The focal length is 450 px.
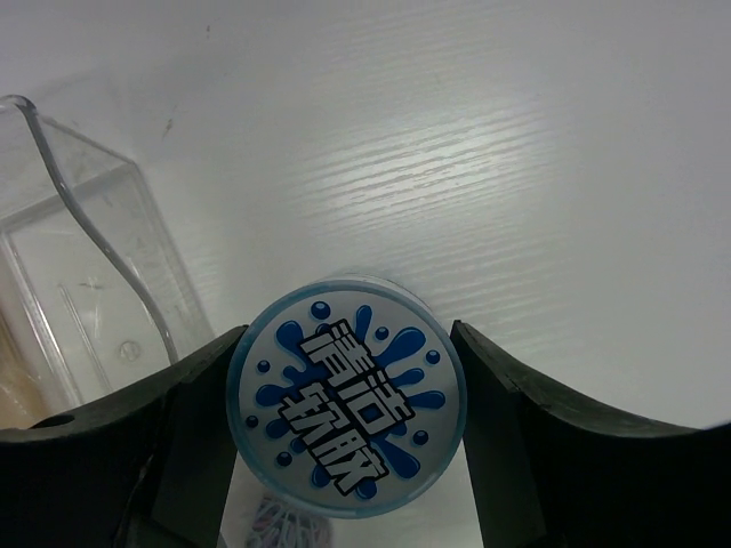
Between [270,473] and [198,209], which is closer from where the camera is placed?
[270,473]

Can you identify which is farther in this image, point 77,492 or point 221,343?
point 221,343

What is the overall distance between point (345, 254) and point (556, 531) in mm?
139

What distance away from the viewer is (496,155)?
0.192m

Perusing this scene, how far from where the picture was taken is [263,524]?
19.5 cm

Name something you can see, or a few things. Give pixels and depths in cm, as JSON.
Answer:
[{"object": "round disc", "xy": [346, 411], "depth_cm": 11.1}]

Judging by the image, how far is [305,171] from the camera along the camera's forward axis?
0.193 metres

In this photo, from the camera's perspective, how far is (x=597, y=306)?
192mm

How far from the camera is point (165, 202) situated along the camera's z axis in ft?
0.639

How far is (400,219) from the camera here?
193mm

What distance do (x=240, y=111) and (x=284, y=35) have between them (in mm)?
38

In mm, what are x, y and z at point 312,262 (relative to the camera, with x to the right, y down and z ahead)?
(-24, -7, 194)

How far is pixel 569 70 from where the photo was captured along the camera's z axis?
191 millimetres

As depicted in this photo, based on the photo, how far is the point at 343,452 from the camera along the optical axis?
11.2cm

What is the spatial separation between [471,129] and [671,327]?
0.121 meters

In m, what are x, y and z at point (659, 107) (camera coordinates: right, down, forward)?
(0.124, -0.072, 0.190)

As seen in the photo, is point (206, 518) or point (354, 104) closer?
point (206, 518)

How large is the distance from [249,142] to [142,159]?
48 millimetres
